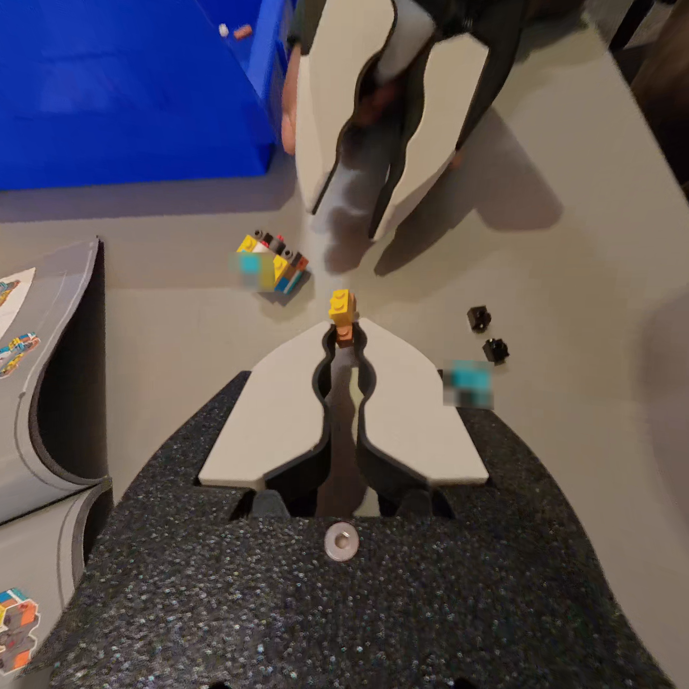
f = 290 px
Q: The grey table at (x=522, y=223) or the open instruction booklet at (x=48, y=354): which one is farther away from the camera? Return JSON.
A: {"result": "grey table"}
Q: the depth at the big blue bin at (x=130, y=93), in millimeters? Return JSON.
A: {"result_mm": 155}
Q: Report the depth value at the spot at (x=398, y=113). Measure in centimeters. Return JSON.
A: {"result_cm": 21.5}
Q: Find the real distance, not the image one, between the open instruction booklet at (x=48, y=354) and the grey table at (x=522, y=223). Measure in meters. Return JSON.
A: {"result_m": 0.267}
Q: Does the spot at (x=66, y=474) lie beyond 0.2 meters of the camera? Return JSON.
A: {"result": false}
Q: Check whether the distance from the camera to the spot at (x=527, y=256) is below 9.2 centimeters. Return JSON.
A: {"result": false}
